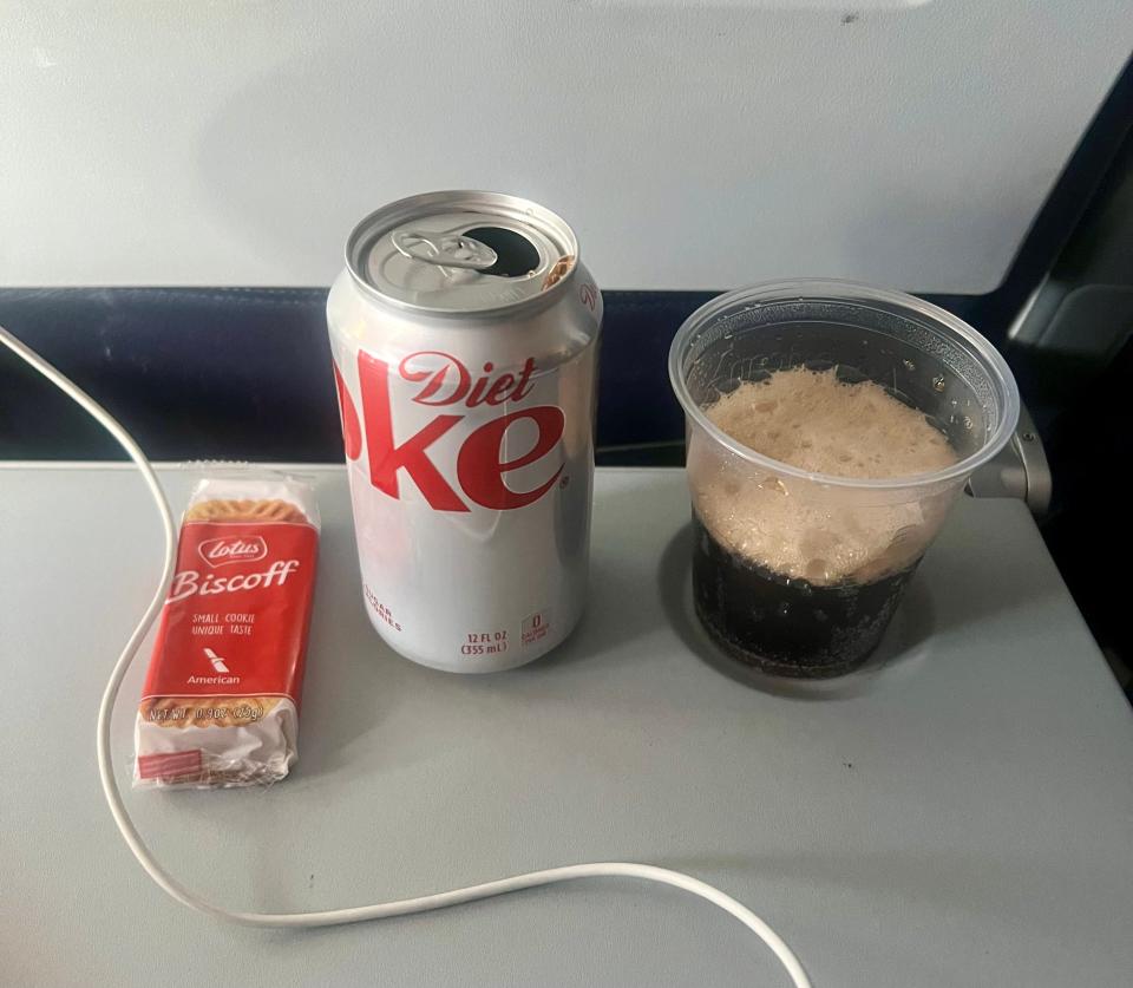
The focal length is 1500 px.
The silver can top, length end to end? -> 5.4 cm
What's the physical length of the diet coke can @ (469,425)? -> 11.3 cm
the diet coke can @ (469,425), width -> 5.9 cm
